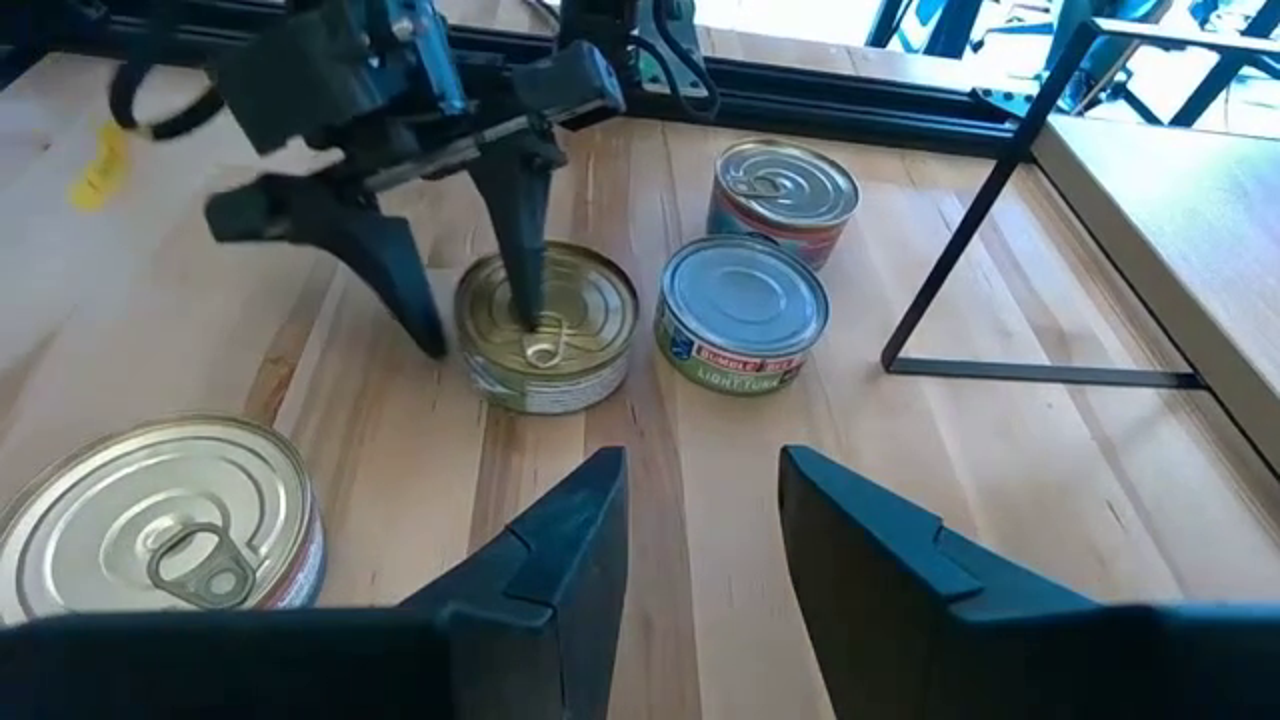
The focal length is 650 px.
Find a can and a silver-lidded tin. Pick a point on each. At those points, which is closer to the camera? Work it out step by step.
Can: at (549, 371), depth ≈ 28.0 cm
Silver-lidded tin: at (785, 193), depth ≈ 37.2 cm
Compare the depths: 28.0 < 37.2
Closer to the camera: can
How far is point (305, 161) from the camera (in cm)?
39.0
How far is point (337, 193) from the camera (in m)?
0.268
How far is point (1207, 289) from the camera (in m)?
0.181
